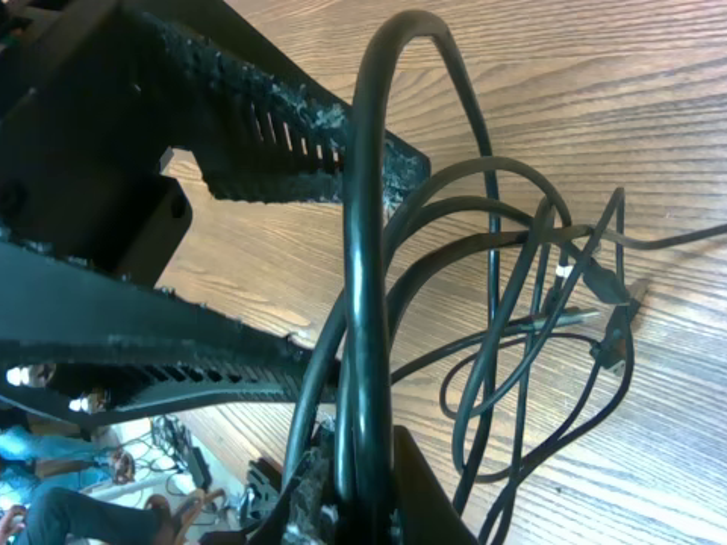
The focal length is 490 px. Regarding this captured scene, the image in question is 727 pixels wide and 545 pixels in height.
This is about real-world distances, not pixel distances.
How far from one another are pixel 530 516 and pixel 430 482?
0.37m

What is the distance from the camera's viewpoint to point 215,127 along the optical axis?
0.14 m

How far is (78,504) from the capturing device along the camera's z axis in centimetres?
176.0

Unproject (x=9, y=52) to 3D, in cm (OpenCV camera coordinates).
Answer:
(-7.4, -4.6, 10.3)

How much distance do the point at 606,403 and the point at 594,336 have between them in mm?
47

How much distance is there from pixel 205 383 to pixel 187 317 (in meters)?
0.03

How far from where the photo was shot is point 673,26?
0.32 metres

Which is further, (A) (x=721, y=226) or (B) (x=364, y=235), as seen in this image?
(A) (x=721, y=226)

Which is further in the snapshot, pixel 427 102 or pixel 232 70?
pixel 427 102

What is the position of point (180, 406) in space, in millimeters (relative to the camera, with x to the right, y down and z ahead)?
(-43, 32, 118)

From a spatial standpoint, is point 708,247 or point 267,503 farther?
point 267,503

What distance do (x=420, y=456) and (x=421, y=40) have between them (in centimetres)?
47.0

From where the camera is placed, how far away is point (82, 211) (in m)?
0.12

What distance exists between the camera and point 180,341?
8.7 cm

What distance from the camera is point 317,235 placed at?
1.889ft

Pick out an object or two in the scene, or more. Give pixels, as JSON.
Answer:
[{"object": "cables", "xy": [535, 317]}]

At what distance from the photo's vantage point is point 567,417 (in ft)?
1.19

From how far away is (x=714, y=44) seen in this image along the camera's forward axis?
0.984 feet
